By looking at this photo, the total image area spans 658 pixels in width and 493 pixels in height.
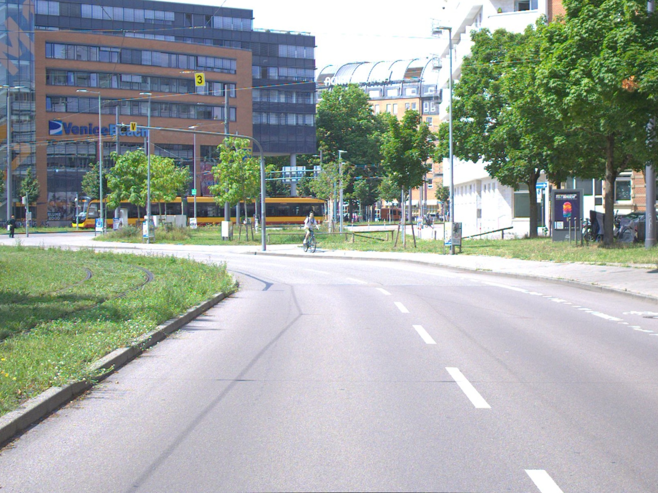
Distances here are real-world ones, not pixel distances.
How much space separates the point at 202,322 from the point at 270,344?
318cm

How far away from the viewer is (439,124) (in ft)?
199

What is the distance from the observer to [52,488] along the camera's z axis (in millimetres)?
7747

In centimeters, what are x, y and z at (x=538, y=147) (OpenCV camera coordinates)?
(944, -442, 6318)

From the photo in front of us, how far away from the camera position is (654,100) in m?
34.9

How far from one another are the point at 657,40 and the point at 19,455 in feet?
88.8

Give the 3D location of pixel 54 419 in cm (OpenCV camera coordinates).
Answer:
(-198, 124, 1017)

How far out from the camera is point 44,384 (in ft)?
36.6

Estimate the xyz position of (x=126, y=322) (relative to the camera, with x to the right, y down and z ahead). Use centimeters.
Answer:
(-240, 90, 1672)

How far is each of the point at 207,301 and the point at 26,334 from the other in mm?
6993

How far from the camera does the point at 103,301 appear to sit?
70.8 ft

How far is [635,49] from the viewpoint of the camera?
33.5m

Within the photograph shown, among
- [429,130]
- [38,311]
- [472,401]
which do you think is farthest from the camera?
[429,130]

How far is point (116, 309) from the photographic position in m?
19.7

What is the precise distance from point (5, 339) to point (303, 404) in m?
4.74

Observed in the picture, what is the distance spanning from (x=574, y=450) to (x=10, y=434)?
3676mm

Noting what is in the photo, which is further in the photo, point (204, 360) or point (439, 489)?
point (204, 360)

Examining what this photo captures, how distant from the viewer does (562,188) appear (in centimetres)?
7674

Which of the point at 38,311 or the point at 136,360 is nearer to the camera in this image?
the point at 136,360

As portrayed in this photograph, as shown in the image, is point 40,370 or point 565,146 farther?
point 565,146

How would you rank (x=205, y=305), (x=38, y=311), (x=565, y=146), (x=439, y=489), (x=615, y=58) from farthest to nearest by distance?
(x=565, y=146), (x=615, y=58), (x=205, y=305), (x=38, y=311), (x=439, y=489)

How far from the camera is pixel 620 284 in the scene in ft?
104

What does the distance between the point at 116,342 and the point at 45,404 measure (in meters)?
4.40
